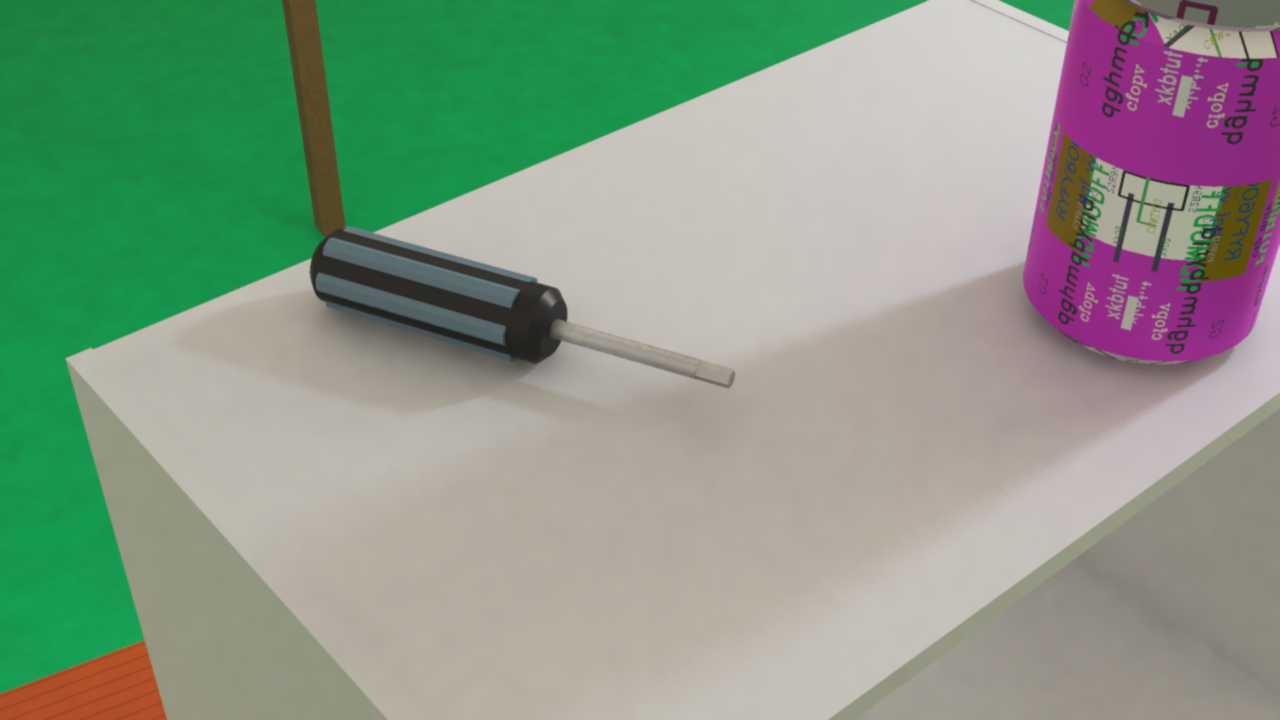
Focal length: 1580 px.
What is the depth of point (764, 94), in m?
0.593
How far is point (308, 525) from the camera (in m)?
0.412
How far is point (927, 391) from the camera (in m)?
0.456
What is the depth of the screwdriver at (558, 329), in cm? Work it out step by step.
Actual size ~ 13.3 cm
Opposite edges: (311, 259), (733, 379)
Apparent size = sqrt((733 - 311)**2 + (379 - 259)**2) = 439 px
Depth = focal length * actual size / apparent size = 1580 * 13.3 / 439 = 47.9 cm
